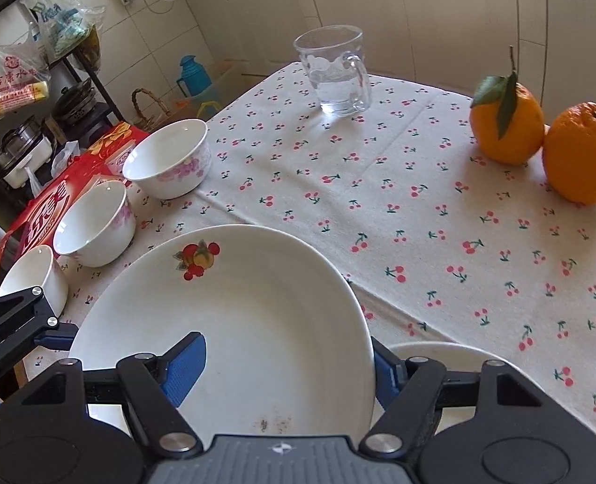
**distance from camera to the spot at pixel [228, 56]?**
171.7 centimeters

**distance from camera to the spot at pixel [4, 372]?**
14.6 centimeters

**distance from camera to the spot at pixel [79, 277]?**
35.7 centimeters

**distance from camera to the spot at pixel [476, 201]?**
28.0 centimeters

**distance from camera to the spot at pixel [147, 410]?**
6.2 centimeters

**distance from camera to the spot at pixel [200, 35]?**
168.1 centimeters

